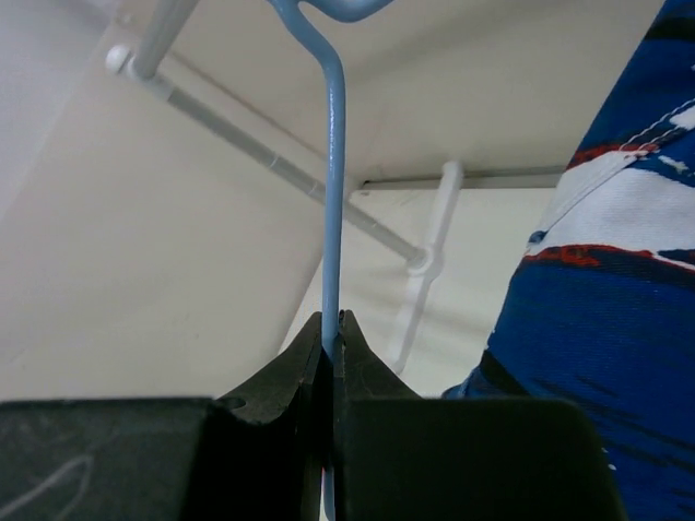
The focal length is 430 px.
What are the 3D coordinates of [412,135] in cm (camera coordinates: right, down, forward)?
(10.6, -20.3, 70.7)

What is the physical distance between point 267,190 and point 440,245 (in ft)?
1.34

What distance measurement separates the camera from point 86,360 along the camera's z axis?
2.566ft

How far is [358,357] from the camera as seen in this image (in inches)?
3.85

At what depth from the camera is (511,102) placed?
0.52 m

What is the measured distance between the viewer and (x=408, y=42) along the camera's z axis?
499 millimetres

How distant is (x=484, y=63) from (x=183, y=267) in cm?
64.7

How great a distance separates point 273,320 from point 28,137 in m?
0.56

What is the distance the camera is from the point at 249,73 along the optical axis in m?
0.75

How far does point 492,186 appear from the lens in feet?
2.21

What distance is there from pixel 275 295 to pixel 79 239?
0.39 meters

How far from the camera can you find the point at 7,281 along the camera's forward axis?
706 millimetres

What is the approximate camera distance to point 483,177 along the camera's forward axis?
697 mm

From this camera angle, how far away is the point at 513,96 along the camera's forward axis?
507mm

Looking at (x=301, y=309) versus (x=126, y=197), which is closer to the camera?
(x=126, y=197)

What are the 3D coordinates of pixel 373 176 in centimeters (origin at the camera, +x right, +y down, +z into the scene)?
(5.7, -18.5, 95.3)

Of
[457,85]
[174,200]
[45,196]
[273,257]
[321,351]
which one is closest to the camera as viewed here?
[321,351]

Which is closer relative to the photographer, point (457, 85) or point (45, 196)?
point (457, 85)

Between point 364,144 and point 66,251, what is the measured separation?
56.5 cm

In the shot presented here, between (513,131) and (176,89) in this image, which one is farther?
(513,131)

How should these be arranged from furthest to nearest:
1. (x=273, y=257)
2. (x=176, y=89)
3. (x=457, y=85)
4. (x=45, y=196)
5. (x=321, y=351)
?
1. (x=273, y=257)
2. (x=45, y=196)
3. (x=457, y=85)
4. (x=176, y=89)
5. (x=321, y=351)

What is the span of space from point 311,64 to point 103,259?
1.647 feet

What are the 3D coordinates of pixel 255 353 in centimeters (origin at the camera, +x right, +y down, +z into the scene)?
(-20.3, 20.5, 95.0)
